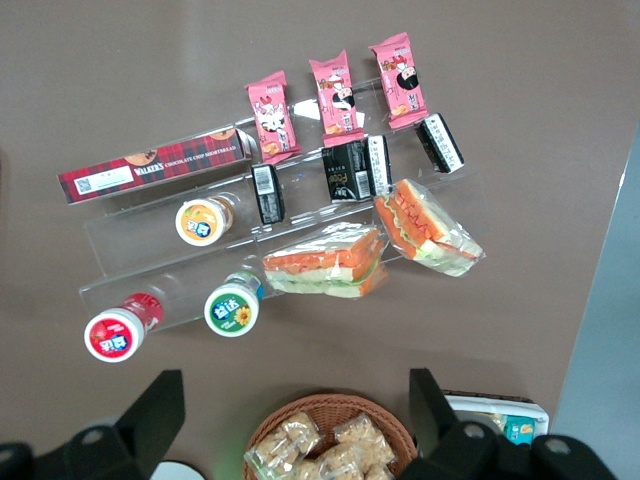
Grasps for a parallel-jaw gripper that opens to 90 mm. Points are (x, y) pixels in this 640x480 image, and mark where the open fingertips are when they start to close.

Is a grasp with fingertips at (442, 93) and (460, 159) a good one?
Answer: No

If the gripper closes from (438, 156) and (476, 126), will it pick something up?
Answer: No

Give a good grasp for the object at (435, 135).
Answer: [[429, 112], [444, 176]]

